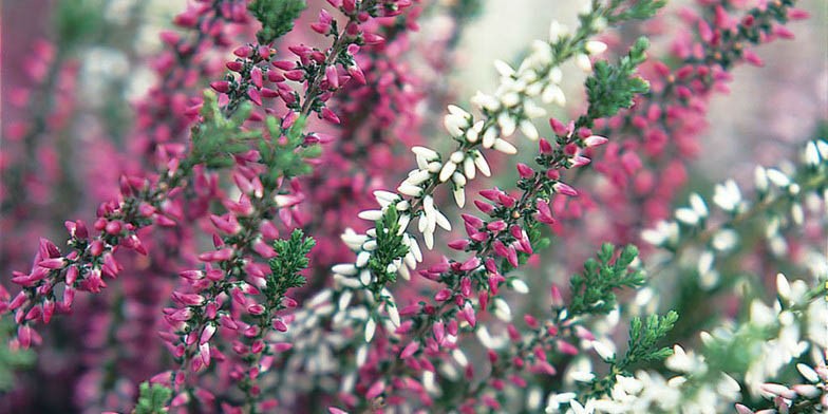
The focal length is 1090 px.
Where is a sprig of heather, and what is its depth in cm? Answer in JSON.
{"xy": [503, 232], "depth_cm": 19.3}
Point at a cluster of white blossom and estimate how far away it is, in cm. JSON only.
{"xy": [466, 155], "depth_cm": 18.7}
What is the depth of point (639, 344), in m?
0.192
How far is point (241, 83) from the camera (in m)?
0.191
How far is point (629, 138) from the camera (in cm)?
23.7
